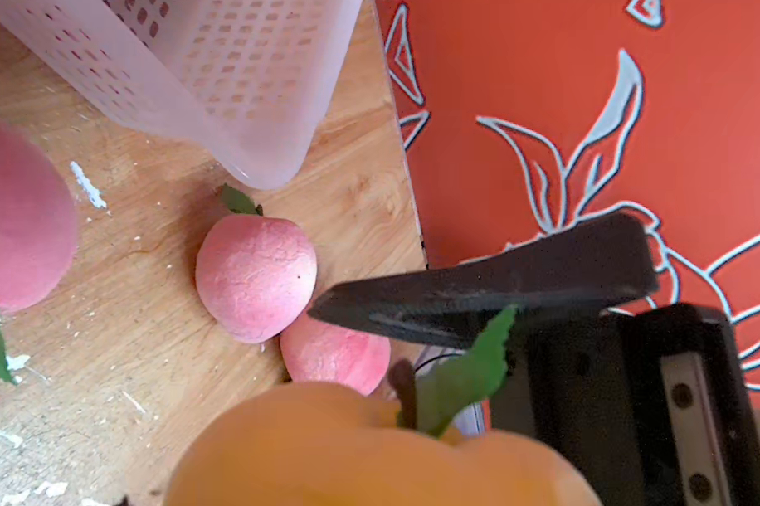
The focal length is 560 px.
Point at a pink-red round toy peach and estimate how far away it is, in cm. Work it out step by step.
Location: (259, 256)
Endpoints: (231, 335), (276, 218)
Span in the image = √((276 − 231)² + (335 − 218)²) = 125 px
True span ≈ 7.2 cm
Distance = focal length × true span ÷ span in the image = 560 × 7.2 ÷ 125 = 32.3 cm
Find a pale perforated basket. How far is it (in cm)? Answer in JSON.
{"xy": [209, 63], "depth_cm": 32.6}
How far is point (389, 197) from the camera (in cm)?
59.7
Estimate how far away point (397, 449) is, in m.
0.081
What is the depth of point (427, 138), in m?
0.706
